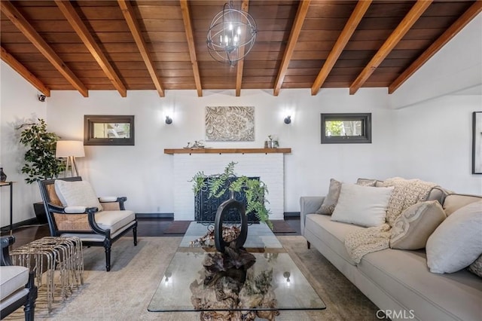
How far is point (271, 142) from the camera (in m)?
4.707
